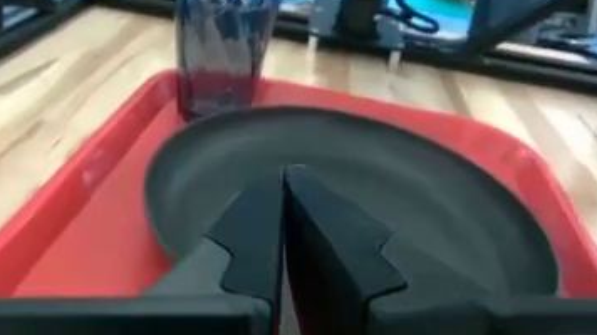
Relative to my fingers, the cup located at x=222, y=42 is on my left.
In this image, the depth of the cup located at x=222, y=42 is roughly 44.4 cm.
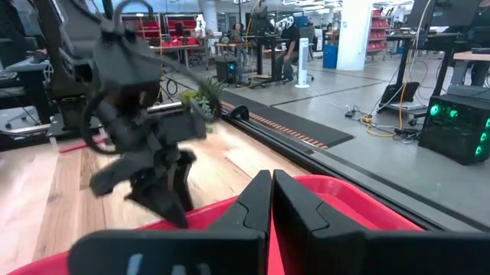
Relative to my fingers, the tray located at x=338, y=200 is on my right.
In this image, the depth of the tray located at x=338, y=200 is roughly 36.5 cm.
